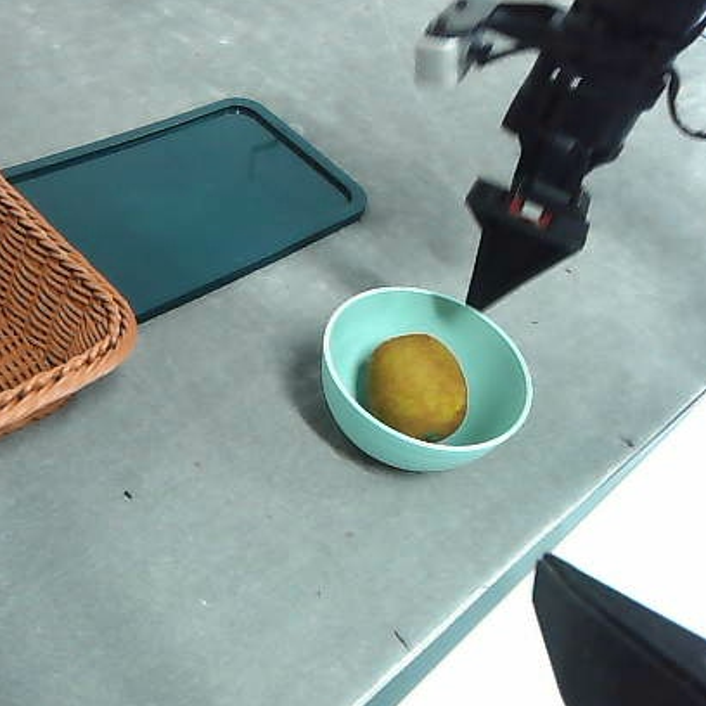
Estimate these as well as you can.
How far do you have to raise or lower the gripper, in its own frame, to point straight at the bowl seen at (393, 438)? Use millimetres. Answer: Down by 100 millimetres.
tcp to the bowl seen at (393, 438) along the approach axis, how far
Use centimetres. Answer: Around 28.0 centimetres.
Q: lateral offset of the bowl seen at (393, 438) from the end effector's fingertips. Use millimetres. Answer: Right by 78 millimetres.
